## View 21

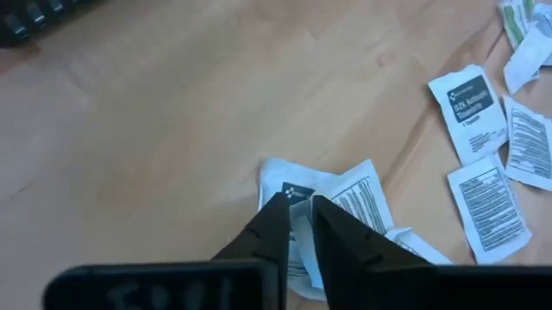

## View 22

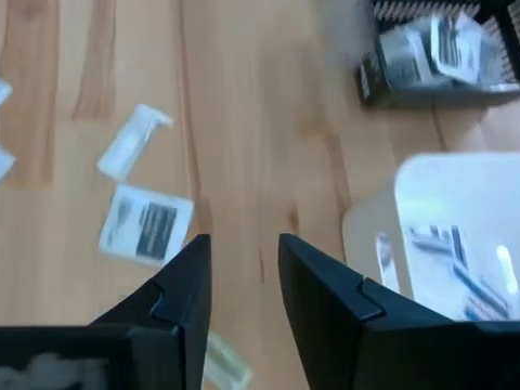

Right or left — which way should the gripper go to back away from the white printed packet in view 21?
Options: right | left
left

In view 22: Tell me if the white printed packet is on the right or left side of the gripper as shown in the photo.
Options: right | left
left

